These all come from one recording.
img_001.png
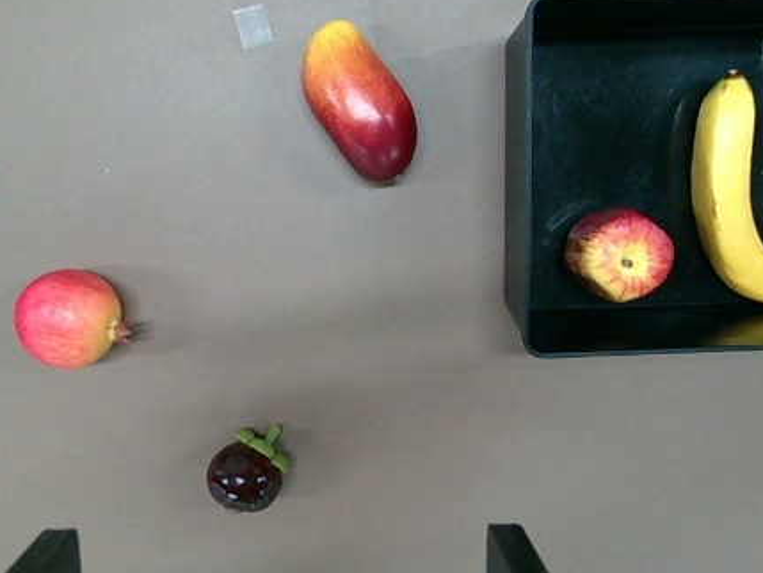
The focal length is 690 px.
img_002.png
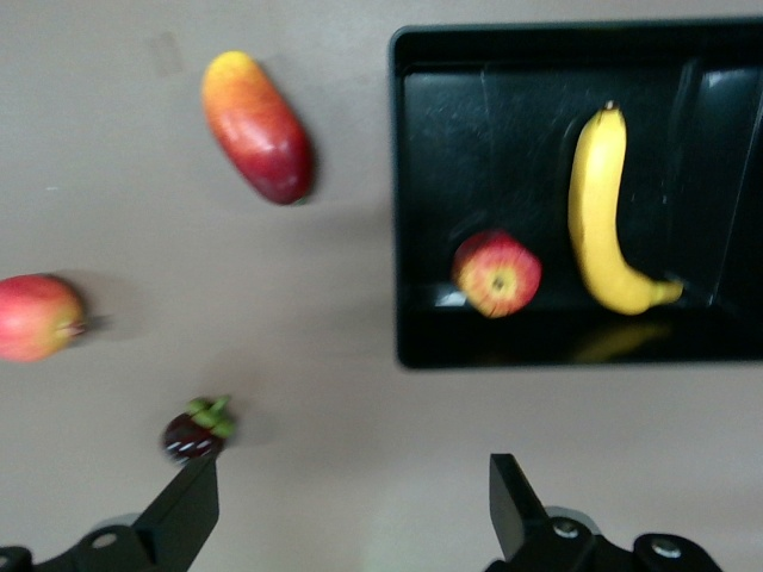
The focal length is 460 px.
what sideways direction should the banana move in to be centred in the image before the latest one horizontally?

left

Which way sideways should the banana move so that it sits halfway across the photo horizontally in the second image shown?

left

